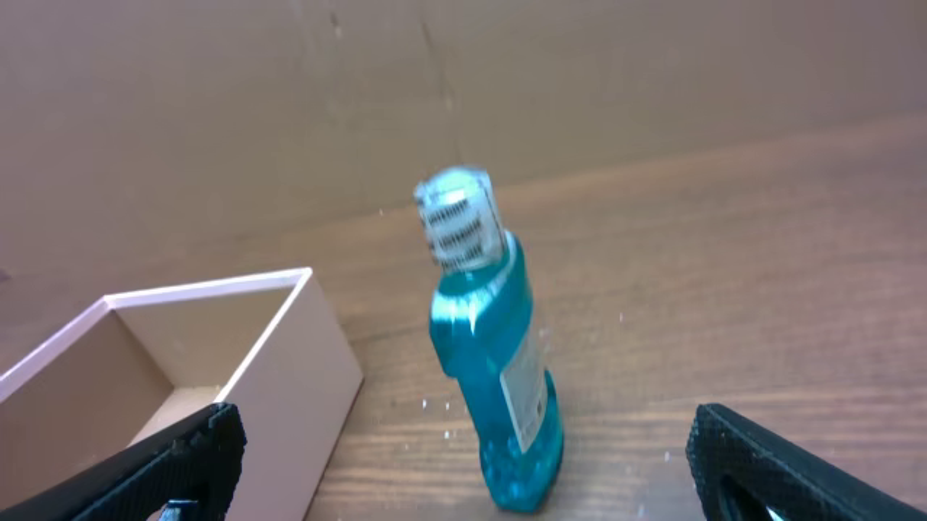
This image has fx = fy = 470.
### How far forward must the end effector still travel before its fingertips come level with the teal bottle? Round it. Don't use digits.
Eight centimetres.

